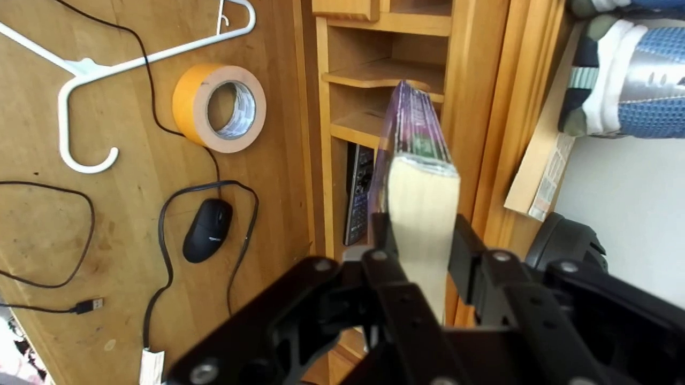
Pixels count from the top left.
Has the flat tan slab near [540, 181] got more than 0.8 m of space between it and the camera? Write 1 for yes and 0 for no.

0

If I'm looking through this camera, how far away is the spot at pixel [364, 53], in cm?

53.4 cm

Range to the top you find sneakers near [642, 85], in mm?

248 mm

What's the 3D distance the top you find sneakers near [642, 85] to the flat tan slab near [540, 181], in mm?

99 mm

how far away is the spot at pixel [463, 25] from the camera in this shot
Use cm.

30.5 cm

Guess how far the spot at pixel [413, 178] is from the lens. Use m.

0.152 m

